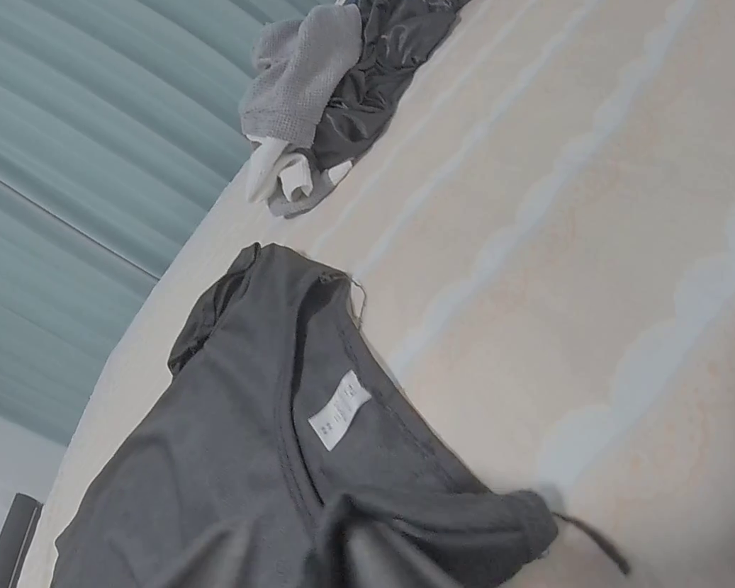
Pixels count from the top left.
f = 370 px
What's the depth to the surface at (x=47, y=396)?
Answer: Approx. 1.717 m.
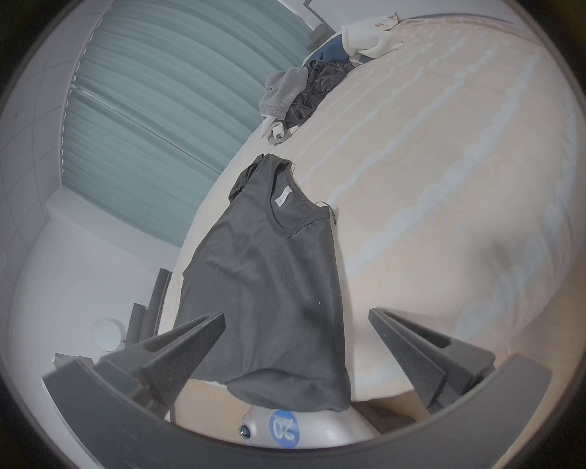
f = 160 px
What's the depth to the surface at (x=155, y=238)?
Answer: Approx. 2.138 m.
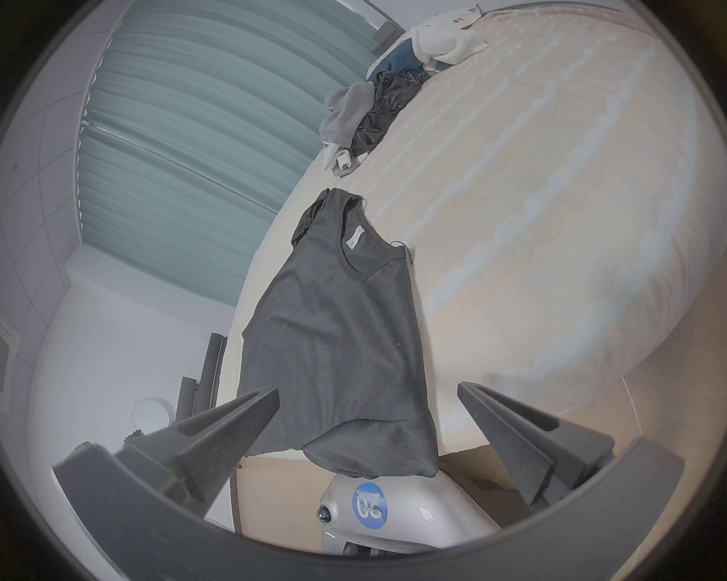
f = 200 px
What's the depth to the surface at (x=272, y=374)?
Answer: Approx. 0.319 m.
